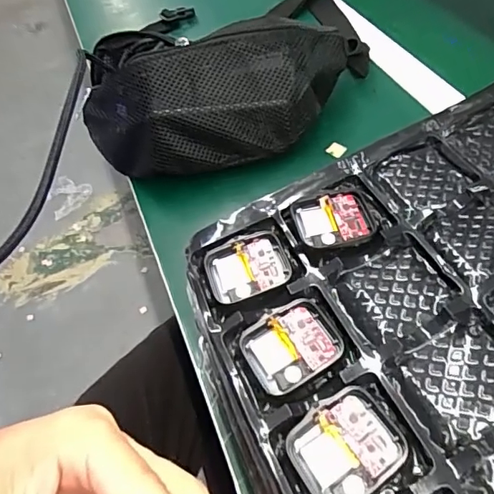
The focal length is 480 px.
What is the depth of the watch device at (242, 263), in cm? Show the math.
Opposite edges: (208, 281), (285, 252)
Real size ≈ 4.5 cm
Size in the image = √((285 − 208)² + (281 − 252)²) = 82 px
Depth = focal length × real size / size in the image = 480 × 4.5 / 82 = 26.3 cm
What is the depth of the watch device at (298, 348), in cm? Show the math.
Opposite edges: (251, 370), (329, 322)
Real size ≈ 4.4 cm
Size in the image = √((329 − 251)² + (370 − 322)²) = 92 px
Depth = focal length × real size / size in the image = 480 × 4.4 / 92 = 23.0 cm
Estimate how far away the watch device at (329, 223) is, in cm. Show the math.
Opposite edges: (293, 219), (372, 219)
Real size ≈ 4.4 cm
Size in the image = 372 − 293 = 79 px
Depth = focal length × real size / size in the image = 480 × 4.4 / 79 = 26.7 cm
